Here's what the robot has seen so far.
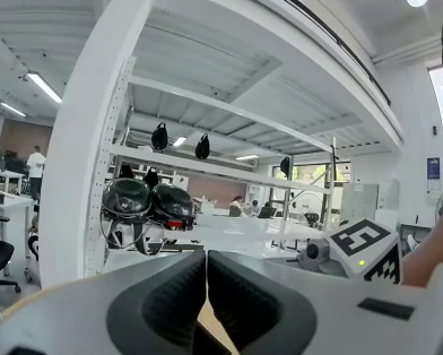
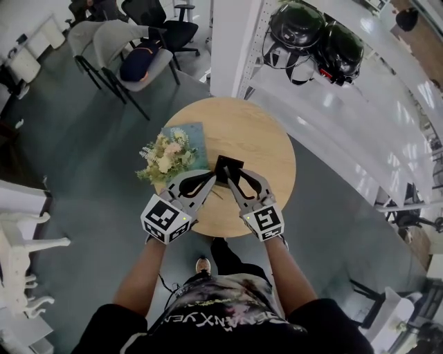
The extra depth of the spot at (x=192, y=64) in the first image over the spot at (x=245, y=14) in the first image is 0.9 m.
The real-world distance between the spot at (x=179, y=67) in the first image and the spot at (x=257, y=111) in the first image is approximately 1.7 m.
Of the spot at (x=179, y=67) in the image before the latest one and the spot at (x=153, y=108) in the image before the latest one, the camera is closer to the spot at (x=153, y=108) in the image before the latest one.
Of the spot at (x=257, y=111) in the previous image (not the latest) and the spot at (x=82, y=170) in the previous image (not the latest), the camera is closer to the spot at (x=82, y=170) in the previous image (not the latest).
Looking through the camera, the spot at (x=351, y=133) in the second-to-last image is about 3.5 m away.
